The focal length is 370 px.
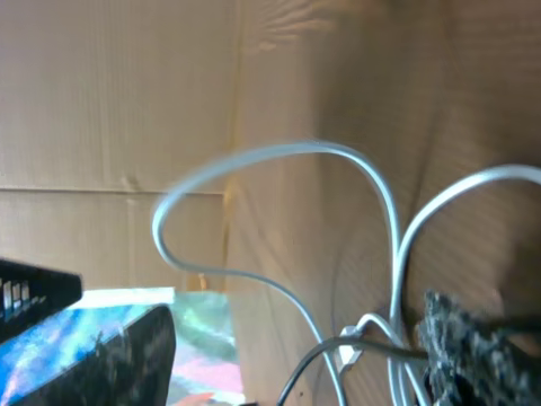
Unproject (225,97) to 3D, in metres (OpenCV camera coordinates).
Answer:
(-0.077, -0.184, 0.643)

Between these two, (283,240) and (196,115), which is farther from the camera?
(196,115)

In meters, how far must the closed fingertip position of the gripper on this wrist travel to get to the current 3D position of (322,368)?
0.142

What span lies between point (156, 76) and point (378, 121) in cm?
53.8

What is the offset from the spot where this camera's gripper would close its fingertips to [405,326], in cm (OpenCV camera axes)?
(4.6, 1.2, 4.0)

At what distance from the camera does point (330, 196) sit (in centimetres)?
21.0

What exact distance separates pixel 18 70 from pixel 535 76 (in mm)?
683

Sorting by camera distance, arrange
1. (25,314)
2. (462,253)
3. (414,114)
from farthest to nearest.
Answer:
1. (25,314)
2. (414,114)
3. (462,253)

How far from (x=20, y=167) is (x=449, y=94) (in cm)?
69.3

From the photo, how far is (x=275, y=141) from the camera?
34.6 centimetres

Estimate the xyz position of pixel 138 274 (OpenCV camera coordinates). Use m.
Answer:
(-0.259, 0.140, 0.732)

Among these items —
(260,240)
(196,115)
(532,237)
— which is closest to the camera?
(532,237)

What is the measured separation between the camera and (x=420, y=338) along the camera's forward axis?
125 mm

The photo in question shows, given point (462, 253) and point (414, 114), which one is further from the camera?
point (414, 114)

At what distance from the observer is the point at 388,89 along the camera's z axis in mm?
150

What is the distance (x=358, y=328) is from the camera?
0.171m

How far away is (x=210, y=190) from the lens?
0.702 metres

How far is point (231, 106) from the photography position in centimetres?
65.1

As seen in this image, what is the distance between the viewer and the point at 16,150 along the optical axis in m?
0.612

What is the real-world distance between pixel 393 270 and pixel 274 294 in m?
0.214

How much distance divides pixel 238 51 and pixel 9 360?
738mm

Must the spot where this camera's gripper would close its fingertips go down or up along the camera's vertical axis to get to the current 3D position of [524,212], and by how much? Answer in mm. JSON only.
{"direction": "up", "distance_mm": 32}

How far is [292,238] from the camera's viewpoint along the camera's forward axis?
28.6 centimetres

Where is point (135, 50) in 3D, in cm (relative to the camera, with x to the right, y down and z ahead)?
(-21.4, -24.3, 59.0)

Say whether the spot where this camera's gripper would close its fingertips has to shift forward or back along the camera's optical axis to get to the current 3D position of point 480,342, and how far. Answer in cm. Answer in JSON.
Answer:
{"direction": "back", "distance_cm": 2.4}

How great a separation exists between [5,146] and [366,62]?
0.645 metres
